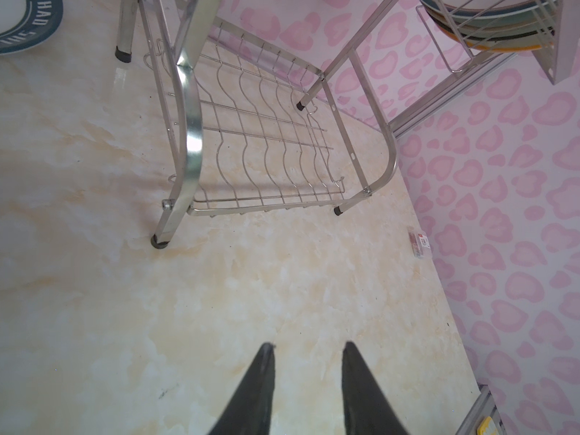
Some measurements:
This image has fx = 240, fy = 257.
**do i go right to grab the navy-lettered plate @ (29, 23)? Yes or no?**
no

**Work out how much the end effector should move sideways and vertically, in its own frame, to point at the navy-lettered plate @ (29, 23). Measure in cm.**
26.7 cm left and 14.1 cm up

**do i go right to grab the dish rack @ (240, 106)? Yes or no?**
no

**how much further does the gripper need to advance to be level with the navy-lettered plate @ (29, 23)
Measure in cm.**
23.4 cm

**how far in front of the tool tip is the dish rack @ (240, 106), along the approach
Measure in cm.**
38.2 cm

